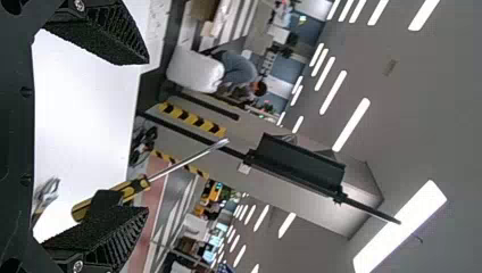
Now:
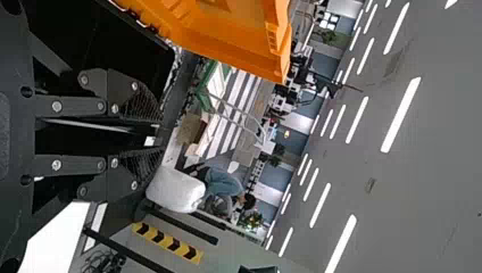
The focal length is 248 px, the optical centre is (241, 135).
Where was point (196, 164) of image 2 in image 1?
[210, 48]
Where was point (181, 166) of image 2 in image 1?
[197, 48]
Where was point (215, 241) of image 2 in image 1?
[237, 117]
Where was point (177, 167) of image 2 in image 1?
[194, 48]
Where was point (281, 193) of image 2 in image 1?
[291, 86]
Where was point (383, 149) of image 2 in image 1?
[412, 27]
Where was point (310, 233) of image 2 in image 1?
[320, 119]
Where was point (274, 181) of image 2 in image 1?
[285, 73]
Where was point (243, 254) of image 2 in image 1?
[262, 129]
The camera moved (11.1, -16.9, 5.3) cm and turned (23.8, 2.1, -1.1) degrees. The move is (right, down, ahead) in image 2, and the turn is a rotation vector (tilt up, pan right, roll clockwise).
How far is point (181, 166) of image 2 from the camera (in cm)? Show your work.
In image 1: (197, 48)
Lens distortion: small
Without the rotation = (197, 48) rotated by (-23.8, -2.1, 1.1) degrees = (191, 153)
Disparity in y = 153 - 166 = -13 px
Pixels from centre = 153 - 135 = 18 px
Depth = (focal length * move down - pixels from centre * move ahead) / disparity = (248 * (-16.9) - 18 * 5.3) / (-13) = (-4191.2 - 95.4) / (-13) = -4286.6 / (-13) = 329.7 cm
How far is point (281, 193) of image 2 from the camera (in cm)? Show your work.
In image 1: (291, 86)
Lens distortion: small
Without the rotation = (291, 86) rotated by (-23.8, -2.1, 1.1) degrees = (282, 191)
Disparity in y = 191 - 193 = -2 px, too small to triangulate
Estimated depth: about 1292.7 cm
